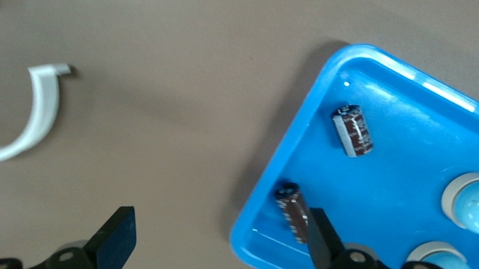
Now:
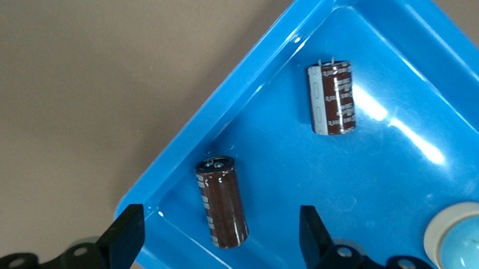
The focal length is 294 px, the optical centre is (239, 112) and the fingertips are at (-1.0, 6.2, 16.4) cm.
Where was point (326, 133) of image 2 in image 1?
[355, 155]
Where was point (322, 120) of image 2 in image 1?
[350, 148]
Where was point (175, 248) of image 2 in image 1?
[271, 250]
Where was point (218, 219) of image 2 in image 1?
[298, 226]
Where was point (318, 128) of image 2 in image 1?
[349, 153]
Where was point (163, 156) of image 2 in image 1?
[255, 195]
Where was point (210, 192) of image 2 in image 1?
[289, 210]
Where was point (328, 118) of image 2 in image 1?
[354, 146]
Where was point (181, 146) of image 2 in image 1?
[265, 186]
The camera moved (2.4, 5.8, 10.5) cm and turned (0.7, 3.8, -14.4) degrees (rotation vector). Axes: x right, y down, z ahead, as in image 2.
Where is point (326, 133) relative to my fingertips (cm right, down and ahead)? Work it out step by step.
Same point in image 1: (355, 155)
Lens distortion: small
Corrected for the turn = (355, 155) rotated by (-0.7, -3.8, 14.4) degrees = (319, 182)
Parallax in y = 182 − 133 = 49 px
Pixels from centre = 182 − 112 = 70 px
Depth = (focal length × move down − pixels from centre × move ahead) / parallax = (294 × 5.8 − 70 × 10.5) / 49 = (1705.2 − 735) / 49 = 970.2 / 49 = 19.8 cm
Right of the camera = (x − centre x) × depth / focal length = (326 − 239) × 19.8 / 294 = 5.9 cm
Down from the camera = (y − centre y) × depth / focal length = (133 − 112) × 19.8 / 294 = 1.4 cm
From the fingertips = (right, down, depth) − fingertips = (5.9, 1.4, 19.8) − (-1.0, 6.2, 16.4) = (6.9, -4.8, 3.4) cm
Would the fingertips close on that exact spot? no
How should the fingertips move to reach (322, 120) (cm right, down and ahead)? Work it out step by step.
Same point in image 1: (350, 148)
Lens distortion: small
Corrected for the turn = (350, 148) rotated by (-0.7, -3.8, 14.4) degrees = (316, 174)
Parallax in y = 174 − 120 = 54 px
Pixels from centre = 174 − 112 = 62 px
Depth = (focal length × move down − pixels from centre × move ahead) / parallax = (294 × 5.8 − 62 × 10.5) / 54 = (1705.2 − 651) / 54 = 1054.2 / 54 = 19.5 cm
Right of the camera = (x − centre x) × depth / focal length = (322 − 239) × 19.5 / 294 = 5.5 cm
Down from the camera = (y − centre y) × depth / focal length = (120 − 112) × 19.5 / 294 = 0.5 cm
From the fingertips = (right, down, depth) − fingertips = (5.5, 0.5, 19.5) − (-1.0, 6.2, 16.4) = (6.5, -5.7, 3.1) cm
Would the fingertips close on that exact spot? no
